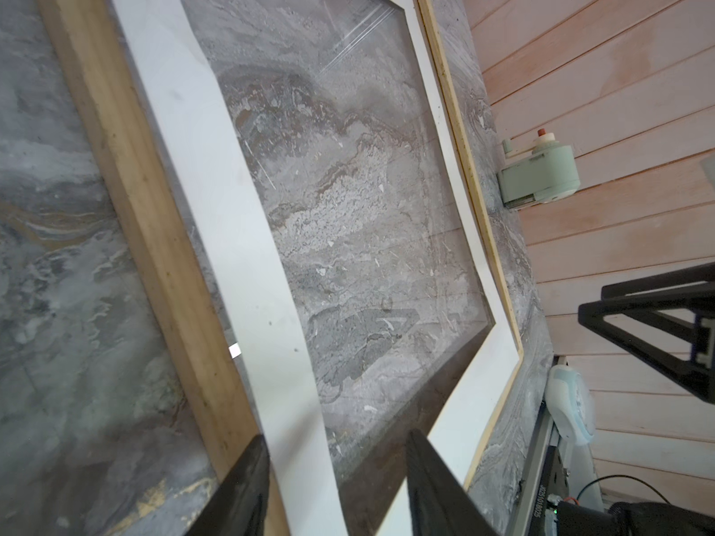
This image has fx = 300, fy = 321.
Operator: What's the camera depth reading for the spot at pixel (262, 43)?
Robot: Approx. 172 millimeters
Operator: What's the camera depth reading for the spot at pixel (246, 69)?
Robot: Approx. 162 millimeters
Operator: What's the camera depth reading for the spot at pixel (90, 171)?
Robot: Approx. 102 millimeters
